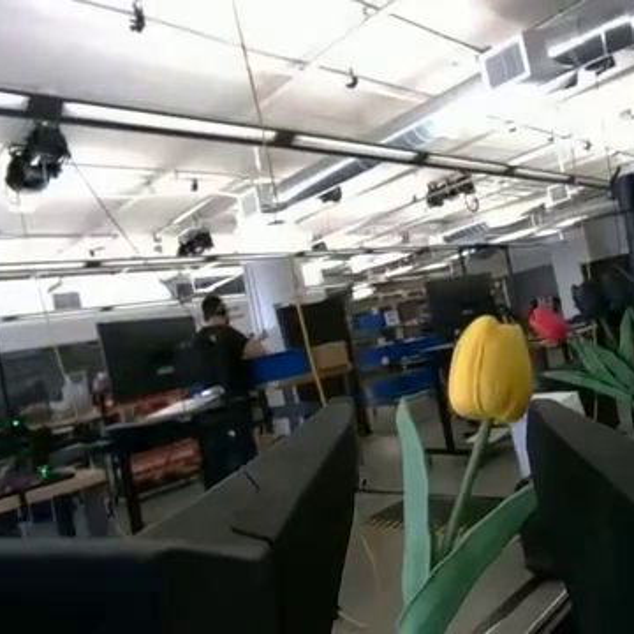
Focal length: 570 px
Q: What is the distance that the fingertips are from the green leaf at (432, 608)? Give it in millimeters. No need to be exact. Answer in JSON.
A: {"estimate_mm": 146}
